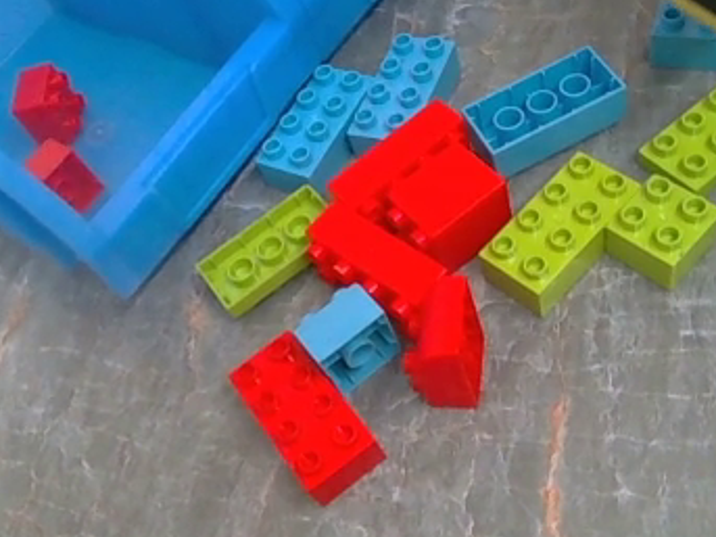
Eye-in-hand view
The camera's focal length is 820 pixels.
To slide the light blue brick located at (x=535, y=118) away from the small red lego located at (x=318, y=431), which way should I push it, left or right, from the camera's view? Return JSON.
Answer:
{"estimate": "right"}
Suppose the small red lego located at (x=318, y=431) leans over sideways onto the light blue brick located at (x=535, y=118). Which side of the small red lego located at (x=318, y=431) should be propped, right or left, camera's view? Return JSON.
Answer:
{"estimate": "right"}
